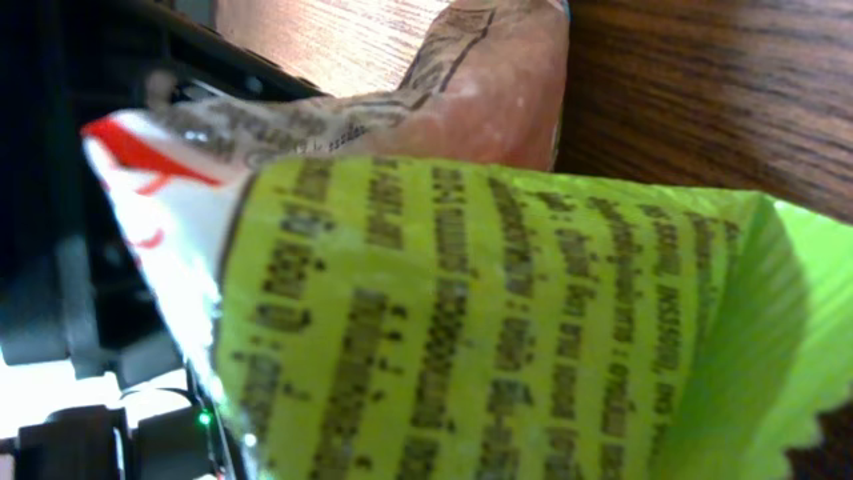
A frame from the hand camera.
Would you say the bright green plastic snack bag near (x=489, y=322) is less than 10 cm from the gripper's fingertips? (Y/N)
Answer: Y
